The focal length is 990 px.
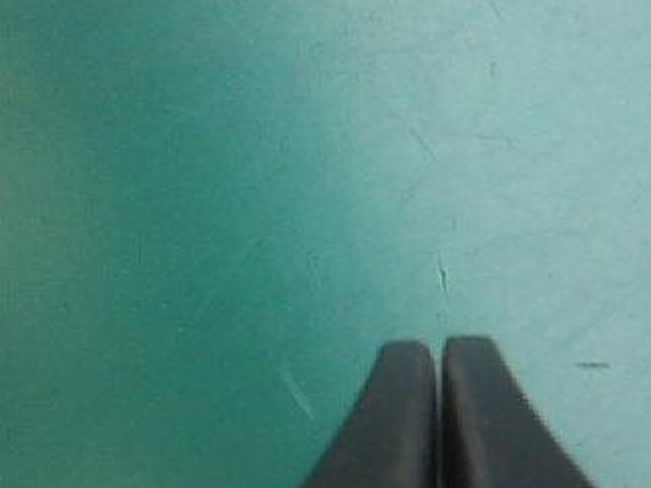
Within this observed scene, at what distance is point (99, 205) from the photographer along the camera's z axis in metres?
0.325

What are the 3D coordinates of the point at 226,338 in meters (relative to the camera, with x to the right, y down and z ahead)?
(-0.029, 0.028, 0.306)

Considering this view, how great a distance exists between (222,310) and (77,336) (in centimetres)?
4.4

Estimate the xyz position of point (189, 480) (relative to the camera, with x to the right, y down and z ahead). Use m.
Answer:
(-0.038, 0.067, 0.297)

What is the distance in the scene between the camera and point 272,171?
31.8 centimetres

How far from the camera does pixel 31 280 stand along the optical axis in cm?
32.3

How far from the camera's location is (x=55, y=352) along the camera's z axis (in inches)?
12.39

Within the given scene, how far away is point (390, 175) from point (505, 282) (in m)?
0.049

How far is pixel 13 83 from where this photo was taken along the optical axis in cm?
34.3

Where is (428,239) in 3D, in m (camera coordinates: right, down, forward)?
(0.031, -0.001, 0.302)

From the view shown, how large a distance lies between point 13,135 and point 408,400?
0.875ft

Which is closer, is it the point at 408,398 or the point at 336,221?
the point at 408,398

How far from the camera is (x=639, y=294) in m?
0.286

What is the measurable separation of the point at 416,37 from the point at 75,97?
11.5 centimetres

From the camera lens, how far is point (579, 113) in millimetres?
304

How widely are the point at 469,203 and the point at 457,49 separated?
5.3 centimetres

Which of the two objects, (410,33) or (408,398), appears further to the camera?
(410,33)

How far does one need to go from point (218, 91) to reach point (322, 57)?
0.118 ft

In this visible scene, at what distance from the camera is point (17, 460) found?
0.308 m

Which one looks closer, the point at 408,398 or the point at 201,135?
the point at 408,398

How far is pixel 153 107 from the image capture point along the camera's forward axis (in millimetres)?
331
